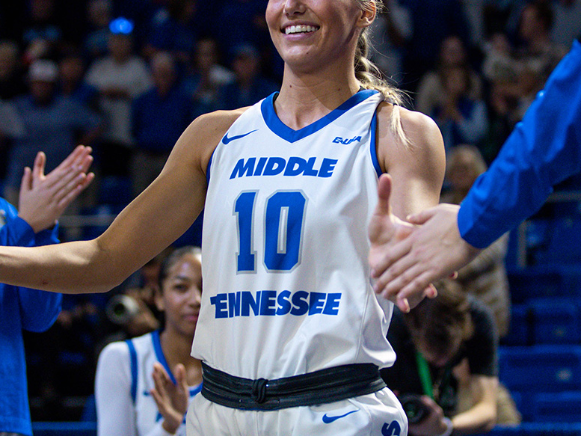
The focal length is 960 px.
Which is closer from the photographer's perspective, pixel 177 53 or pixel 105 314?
pixel 105 314

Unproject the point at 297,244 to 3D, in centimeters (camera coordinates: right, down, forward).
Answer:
(2, 6, 226)

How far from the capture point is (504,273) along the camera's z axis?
662 cm

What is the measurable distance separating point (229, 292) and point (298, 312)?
0.19 meters

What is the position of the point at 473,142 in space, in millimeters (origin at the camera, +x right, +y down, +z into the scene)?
(1490, -614, 7793)

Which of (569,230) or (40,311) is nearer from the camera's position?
(40,311)

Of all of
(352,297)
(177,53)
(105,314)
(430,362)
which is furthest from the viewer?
(177,53)

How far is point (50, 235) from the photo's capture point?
325 centimetres

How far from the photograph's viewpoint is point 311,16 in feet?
8.01

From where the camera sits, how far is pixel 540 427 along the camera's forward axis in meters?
4.74

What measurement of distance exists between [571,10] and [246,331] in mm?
7510

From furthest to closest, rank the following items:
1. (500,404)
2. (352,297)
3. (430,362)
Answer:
(500,404) > (430,362) > (352,297)

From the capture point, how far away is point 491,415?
4431 mm

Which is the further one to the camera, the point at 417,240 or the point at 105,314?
the point at 105,314

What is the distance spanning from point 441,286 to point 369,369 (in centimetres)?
220

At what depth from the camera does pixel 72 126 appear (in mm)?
8928

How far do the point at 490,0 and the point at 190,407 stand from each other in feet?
28.1

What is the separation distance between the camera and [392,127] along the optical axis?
2372mm

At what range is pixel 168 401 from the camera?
3747 millimetres

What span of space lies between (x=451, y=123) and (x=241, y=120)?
5567 millimetres

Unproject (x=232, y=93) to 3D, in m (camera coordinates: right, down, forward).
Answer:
(-0.53, -1.13, 8.75)

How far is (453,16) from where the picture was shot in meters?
9.40

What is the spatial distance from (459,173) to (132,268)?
14.0 feet
